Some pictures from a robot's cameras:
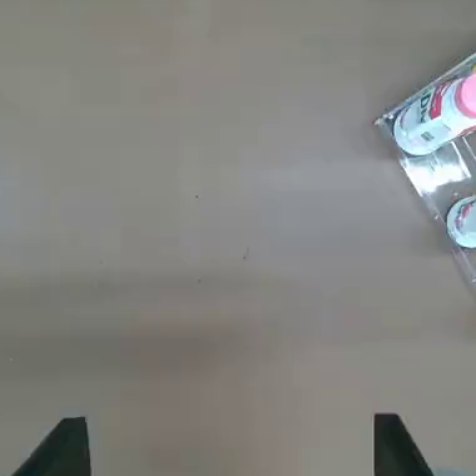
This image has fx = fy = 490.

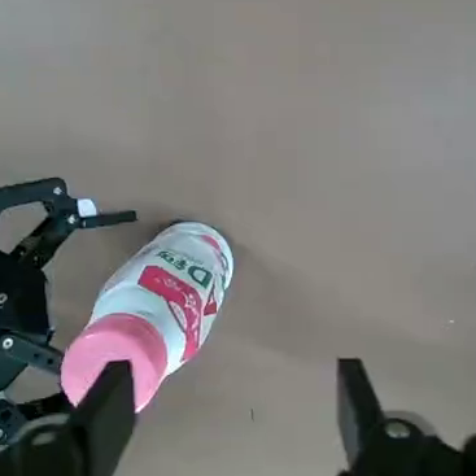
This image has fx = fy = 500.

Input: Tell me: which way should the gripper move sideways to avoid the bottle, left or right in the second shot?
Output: right
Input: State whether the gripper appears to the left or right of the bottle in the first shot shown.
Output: left
